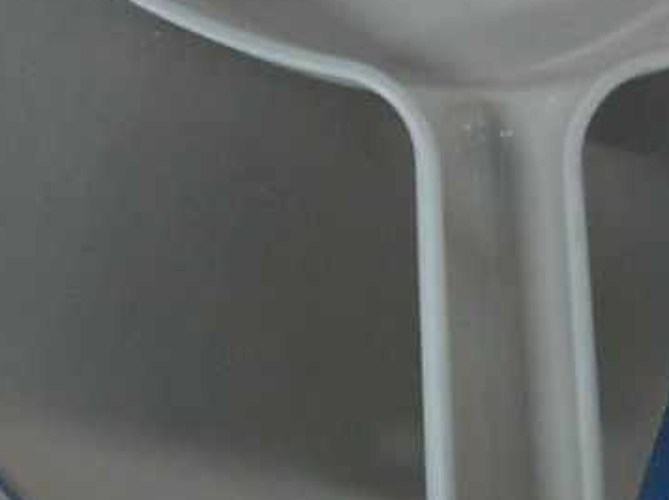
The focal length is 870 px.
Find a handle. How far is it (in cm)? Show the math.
Location: (505, 279)
Opposite edges: (424, 409), (596, 404)
Span in pixels = √((596 − 424)² + (409 − 404)²) = 172 px
Real span ≈ 2.9 cm
Depth = focal length × real span ÷ span in pixels = 870 × 2.9 ÷ 172 = 14.7 cm
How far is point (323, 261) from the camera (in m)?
0.235
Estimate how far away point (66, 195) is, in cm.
23.3
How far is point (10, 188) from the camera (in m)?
0.232
